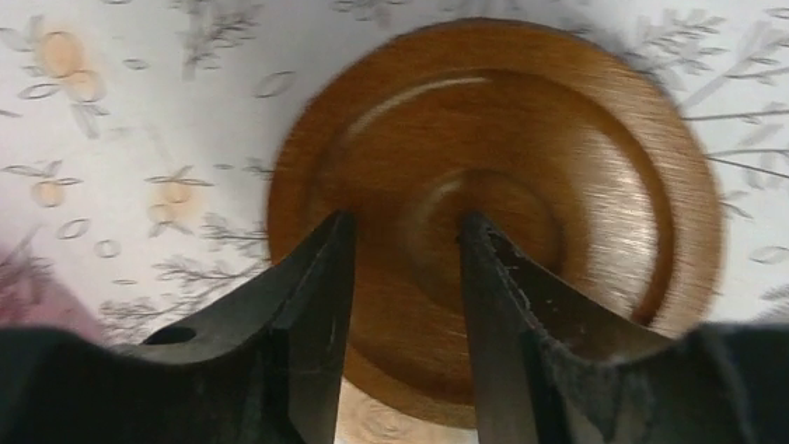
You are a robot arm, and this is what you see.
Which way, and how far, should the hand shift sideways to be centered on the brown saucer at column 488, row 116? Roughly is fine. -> Right 0.02 m
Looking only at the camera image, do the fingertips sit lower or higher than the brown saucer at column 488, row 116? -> Lower
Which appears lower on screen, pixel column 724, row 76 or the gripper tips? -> The gripper tips
